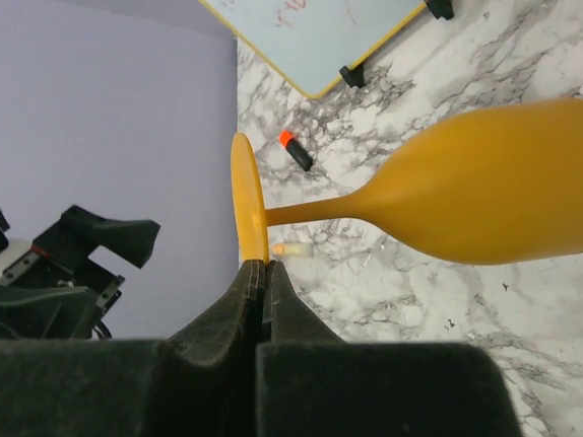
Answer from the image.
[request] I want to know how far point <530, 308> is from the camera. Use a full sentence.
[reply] Seen from the camera, point <530, 308> lies at a depth of 37.1cm.
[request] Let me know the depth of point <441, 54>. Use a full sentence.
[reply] From the viewpoint of this photo, point <441, 54> is 45.8cm away.
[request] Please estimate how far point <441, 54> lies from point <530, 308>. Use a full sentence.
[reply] From point <441, 54> to point <530, 308> it is 29.1cm.
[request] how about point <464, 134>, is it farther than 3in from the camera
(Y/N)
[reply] Y
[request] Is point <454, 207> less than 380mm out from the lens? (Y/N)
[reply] Y
